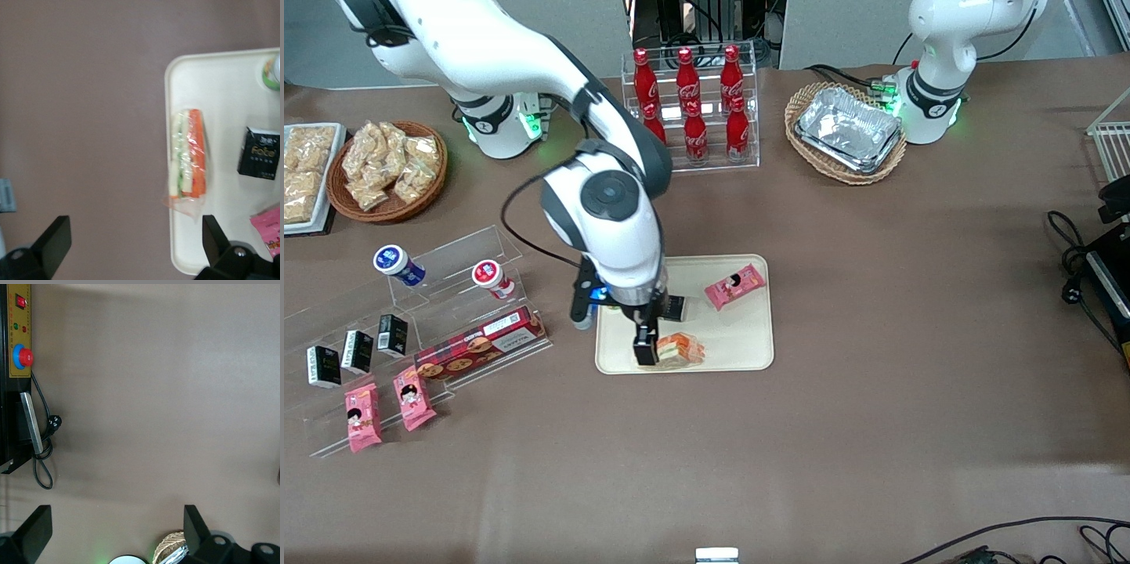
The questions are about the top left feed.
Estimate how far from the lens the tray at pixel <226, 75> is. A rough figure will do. 348 millimeters
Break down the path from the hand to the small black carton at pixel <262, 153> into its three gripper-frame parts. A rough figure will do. 170 millimeters right, 12 millimeters up, 178 millimeters forward
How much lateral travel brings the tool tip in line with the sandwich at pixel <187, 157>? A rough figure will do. 67 millimeters right
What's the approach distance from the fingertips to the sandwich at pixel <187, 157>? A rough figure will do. 213 millimeters
